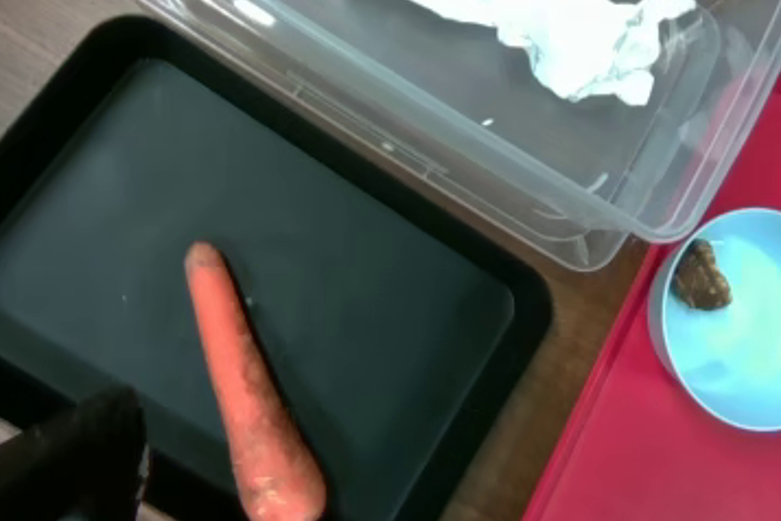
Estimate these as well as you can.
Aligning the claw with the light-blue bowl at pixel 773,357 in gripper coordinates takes 16.6 centimeters to the right and 21.6 centimeters down.
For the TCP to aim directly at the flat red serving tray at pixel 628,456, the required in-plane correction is 7.5 centimeters to the right and 25.3 centimeters down.
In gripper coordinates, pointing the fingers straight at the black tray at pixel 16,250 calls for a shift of 24.2 centimeters to the left and 11.8 centimeters down.
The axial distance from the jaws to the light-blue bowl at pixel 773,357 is 26.5 centimeters.
